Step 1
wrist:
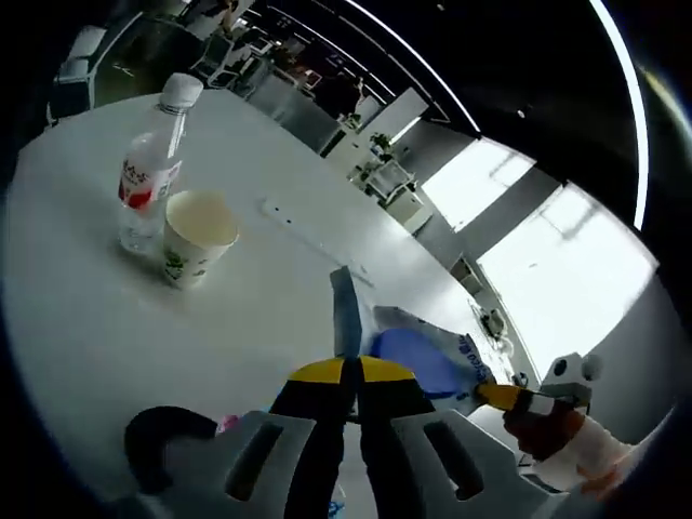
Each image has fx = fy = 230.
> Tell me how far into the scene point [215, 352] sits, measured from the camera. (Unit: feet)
0.6
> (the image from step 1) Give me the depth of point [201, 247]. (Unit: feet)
0.5
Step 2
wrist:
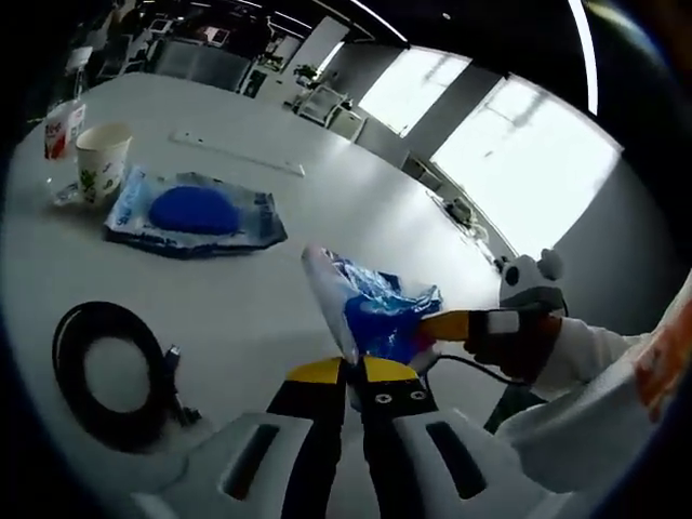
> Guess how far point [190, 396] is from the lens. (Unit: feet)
0.4
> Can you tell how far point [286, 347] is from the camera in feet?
0.6
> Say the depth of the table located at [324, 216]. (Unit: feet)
1.3
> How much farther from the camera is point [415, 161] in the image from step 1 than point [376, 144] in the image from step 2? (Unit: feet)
11.6
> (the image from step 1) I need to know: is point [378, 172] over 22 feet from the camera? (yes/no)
No.
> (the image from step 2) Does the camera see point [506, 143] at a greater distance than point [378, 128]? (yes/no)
Yes.
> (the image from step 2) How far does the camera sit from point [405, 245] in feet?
1.7
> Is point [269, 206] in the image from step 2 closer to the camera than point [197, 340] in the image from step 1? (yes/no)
No.
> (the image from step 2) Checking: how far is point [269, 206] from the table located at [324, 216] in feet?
0.4
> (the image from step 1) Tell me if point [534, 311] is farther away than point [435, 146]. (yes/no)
No.
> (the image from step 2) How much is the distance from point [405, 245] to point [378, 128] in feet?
3.8
